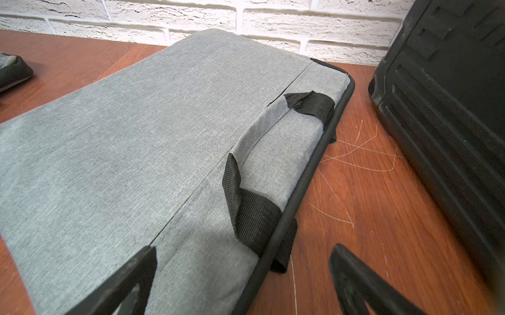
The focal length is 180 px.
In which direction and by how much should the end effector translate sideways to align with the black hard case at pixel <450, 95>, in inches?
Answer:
Approximately 7.1 in to the right.
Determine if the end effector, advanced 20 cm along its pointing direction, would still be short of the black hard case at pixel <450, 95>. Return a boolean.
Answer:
False
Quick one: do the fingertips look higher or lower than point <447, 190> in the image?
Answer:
The fingertips are lower in the image.
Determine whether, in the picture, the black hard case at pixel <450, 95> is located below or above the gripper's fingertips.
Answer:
The black hard case at pixel <450, 95> appears above the gripper's fingertips in the picture.
